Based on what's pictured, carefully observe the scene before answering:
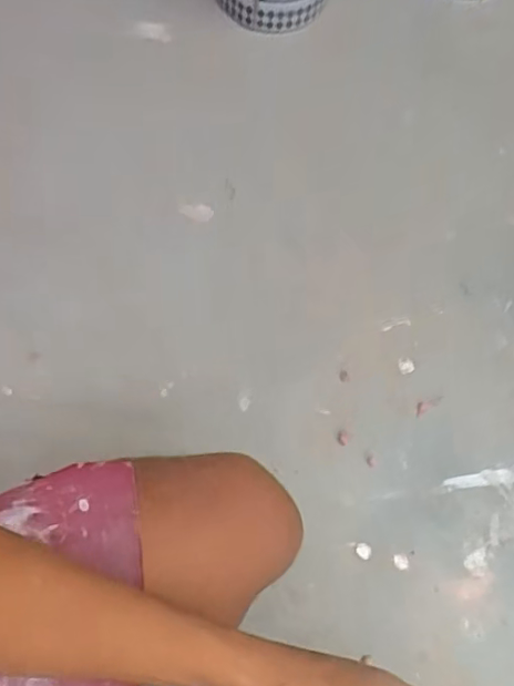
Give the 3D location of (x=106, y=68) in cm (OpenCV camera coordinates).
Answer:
(-23.0, -39.3, 104.1)

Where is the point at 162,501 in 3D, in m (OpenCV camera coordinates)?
(-0.065, 0.110, 0.412)

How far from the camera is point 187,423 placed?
712 millimetres

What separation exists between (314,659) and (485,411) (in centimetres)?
46.5

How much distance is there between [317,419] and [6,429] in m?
0.354

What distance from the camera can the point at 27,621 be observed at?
301 mm

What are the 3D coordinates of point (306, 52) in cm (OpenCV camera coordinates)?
(6.6, -40.2, 103.8)

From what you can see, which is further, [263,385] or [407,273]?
[407,273]

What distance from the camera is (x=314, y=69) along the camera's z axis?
104.0 centimetres

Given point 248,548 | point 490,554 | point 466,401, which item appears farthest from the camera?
point 466,401

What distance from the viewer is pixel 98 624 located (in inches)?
12.34

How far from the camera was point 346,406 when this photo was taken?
2.384 ft

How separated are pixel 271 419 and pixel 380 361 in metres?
0.145

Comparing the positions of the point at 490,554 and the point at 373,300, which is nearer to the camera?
the point at 490,554

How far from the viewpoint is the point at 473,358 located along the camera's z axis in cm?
76.5

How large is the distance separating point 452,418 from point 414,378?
2.46 inches

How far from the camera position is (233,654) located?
32.9cm

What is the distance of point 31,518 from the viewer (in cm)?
38.5

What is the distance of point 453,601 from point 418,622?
44 mm

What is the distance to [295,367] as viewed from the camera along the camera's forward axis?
0.742 meters

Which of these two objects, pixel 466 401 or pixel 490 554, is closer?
pixel 490 554

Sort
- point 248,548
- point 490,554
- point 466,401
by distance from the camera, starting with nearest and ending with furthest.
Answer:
point 248,548
point 490,554
point 466,401

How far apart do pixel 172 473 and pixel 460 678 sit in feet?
1.298
